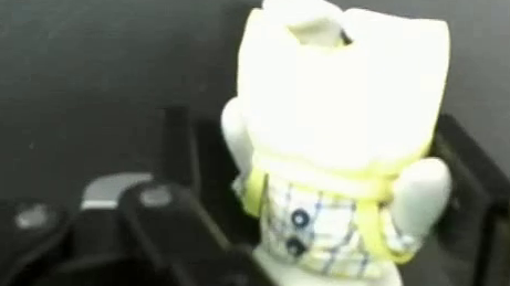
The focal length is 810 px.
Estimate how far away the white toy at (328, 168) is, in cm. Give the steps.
Actual size: about 4.3 cm
Endpoints: (239, 168), (447, 168)
Size in pixels = 447 - 239 = 208 px
Distance from the camera = focal length * actual size / size in pixels = 810 * 4.3 / 208 = 16.7 cm
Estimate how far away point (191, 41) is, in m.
0.18
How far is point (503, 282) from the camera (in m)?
0.13
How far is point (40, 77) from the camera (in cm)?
17.9
